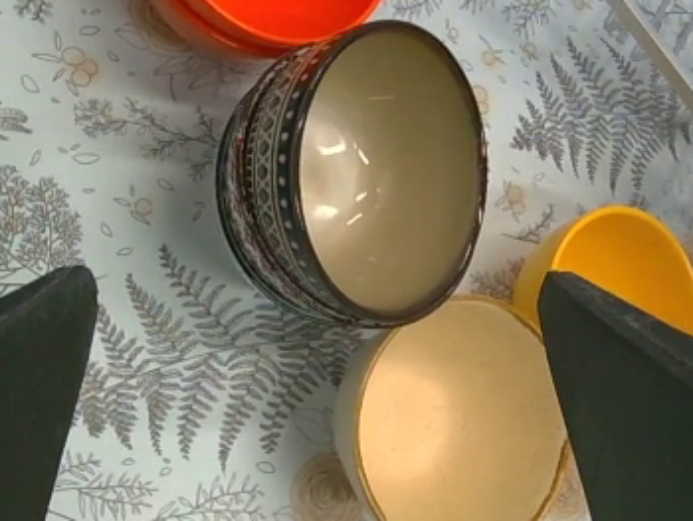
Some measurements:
Find out if the spot at pixel (189, 123) is farther than 0.24 metres from the camera
=> Yes
How far is it from the spot at pixel (373, 256) over to the spot at pixel (276, 510)? Round it. Use a full sentence.
=> The estimated distance from the spot at pixel (276, 510) to the spot at pixel (373, 256) is 0.13 metres.
From this vantage point, how far off is the spot at pixel (373, 256)? Round it. Use a full sentence.
=> The spot at pixel (373, 256) lies at roughly 0.33 metres from the camera.
How far is the spot at pixel (531, 228) beyond the spot at pixel (297, 512) as seen from the camera? Round it. Use a full sentence.
=> Behind the spot at pixel (297, 512), at a greater camera distance, sits the spot at pixel (531, 228), by 0.08 metres.
If I'm looking through this camera, how far away is the spot at pixel (115, 462)? Round it. Use a full sentence.
=> In this image, the depth of the spot at pixel (115, 462) is roughly 0.33 metres.
